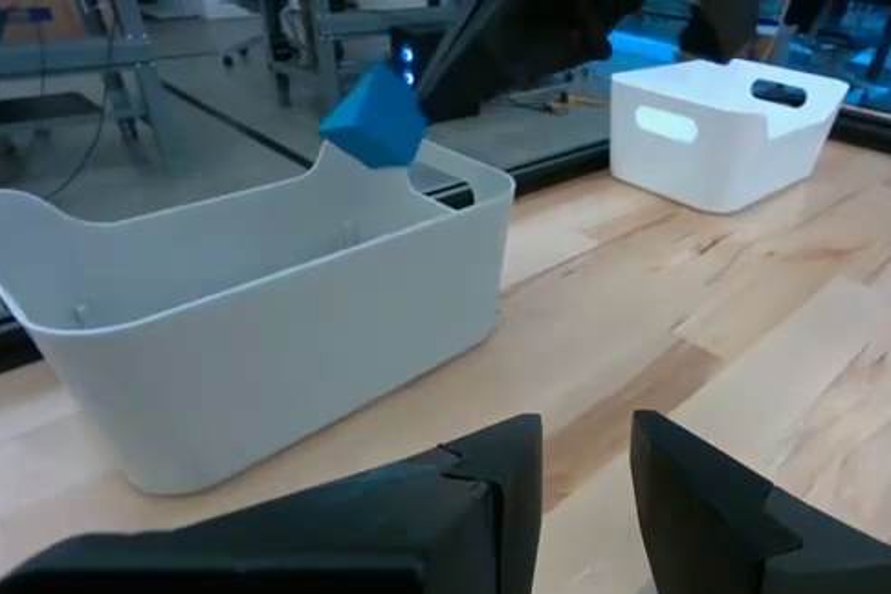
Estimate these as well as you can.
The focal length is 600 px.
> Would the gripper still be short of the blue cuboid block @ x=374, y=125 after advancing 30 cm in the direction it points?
No.
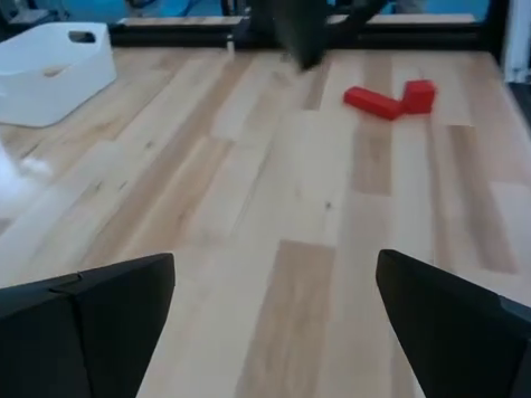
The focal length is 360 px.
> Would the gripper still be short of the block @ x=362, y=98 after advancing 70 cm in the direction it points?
No.
